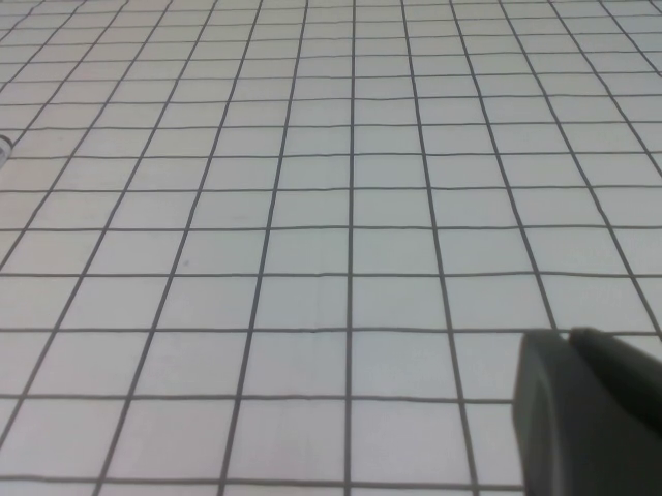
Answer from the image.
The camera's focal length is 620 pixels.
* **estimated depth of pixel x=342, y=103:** 18 inches
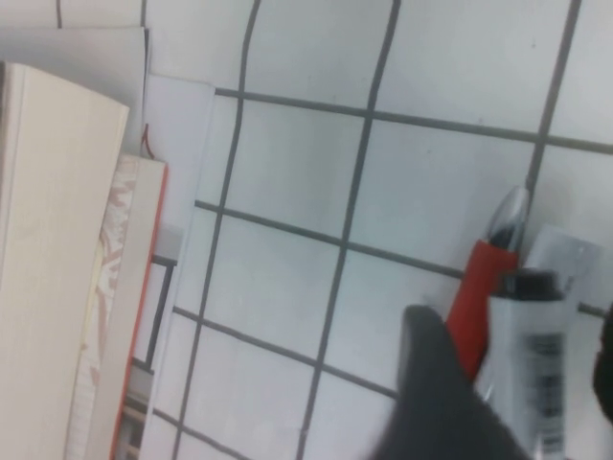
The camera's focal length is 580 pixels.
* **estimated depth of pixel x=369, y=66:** 7 inches
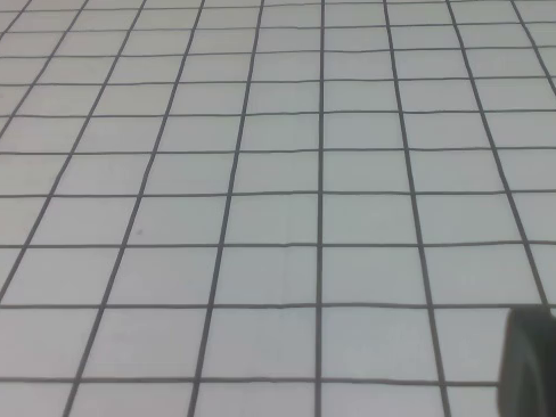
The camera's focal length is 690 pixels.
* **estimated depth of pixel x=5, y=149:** 16 inches
